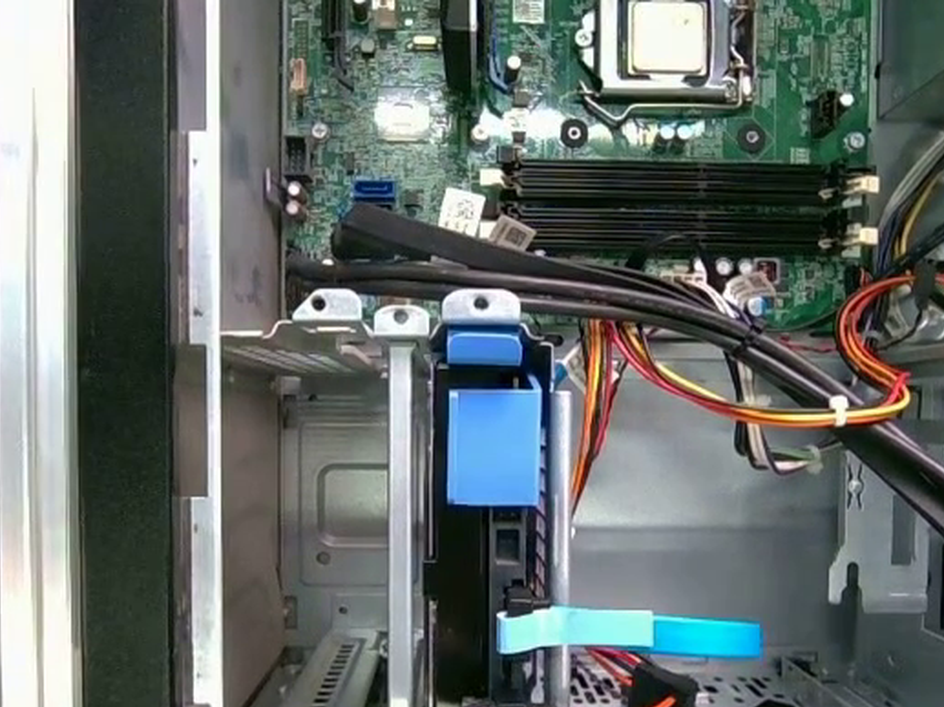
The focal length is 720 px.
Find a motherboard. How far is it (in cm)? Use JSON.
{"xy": [437, 110], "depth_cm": 29.7}
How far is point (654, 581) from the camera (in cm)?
32.1
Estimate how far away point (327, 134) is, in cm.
29.6
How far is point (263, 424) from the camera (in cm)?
28.4
